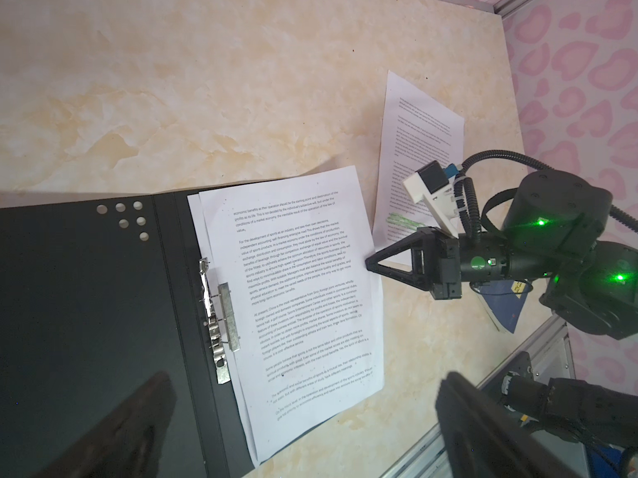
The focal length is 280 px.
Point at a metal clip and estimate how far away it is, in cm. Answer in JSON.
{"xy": [222, 373], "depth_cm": 31.1}
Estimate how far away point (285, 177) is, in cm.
36.6
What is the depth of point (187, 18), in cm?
31.9
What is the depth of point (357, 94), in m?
0.434
